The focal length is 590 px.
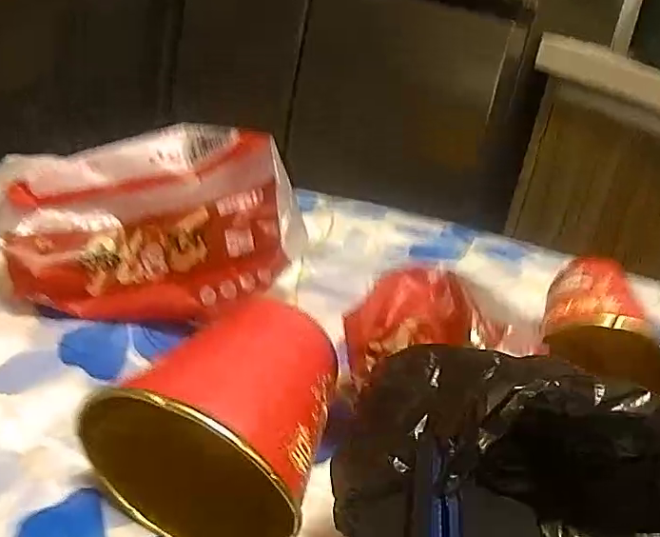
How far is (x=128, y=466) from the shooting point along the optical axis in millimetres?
194

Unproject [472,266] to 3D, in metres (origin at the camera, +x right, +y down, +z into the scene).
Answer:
(0.098, -0.002, 0.401)

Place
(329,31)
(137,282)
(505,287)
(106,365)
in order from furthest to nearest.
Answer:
(329,31), (505,287), (137,282), (106,365)

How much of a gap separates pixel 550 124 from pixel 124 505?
0.873m

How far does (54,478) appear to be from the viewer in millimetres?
190

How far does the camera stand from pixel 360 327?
0.731ft

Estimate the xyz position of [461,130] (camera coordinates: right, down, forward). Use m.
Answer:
(0.190, -0.206, 0.840)

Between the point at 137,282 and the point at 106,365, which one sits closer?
the point at 106,365

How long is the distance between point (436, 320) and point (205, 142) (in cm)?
15.5

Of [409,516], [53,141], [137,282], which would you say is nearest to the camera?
[409,516]

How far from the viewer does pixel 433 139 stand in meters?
0.872

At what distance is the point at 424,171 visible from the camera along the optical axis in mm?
900

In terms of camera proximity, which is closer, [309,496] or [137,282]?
[309,496]

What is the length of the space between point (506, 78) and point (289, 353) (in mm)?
719

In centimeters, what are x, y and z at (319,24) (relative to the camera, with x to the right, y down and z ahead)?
(-3.1, -40.5, 92.5)

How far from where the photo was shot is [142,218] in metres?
0.291

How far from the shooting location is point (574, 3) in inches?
35.28

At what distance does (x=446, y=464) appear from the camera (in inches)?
4.00

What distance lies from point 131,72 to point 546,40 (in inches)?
33.84

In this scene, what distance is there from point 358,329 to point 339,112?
2.564ft

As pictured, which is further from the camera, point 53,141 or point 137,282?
point 53,141

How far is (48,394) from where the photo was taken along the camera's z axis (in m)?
0.226

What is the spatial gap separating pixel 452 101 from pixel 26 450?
767 millimetres
